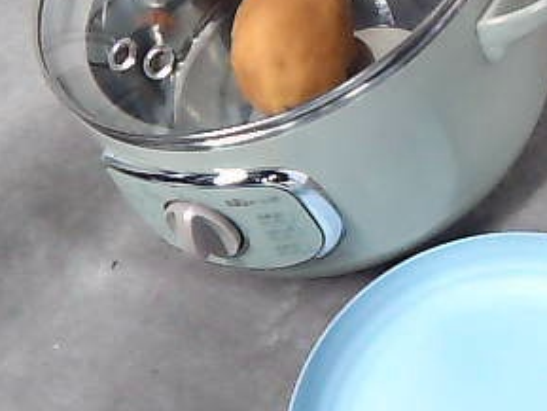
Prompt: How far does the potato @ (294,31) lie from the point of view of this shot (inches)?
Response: Roughly 17.1 inches.

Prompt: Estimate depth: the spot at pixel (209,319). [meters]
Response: Roughly 0.488 meters.

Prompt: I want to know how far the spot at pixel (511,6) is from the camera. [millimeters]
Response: Roughly 371 millimeters.

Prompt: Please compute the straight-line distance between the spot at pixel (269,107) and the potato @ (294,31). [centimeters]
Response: Roughly 4.0 centimeters.

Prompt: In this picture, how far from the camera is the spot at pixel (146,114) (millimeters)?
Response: Roughly 466 millimeters.

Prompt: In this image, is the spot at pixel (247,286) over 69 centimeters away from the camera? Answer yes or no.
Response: No.

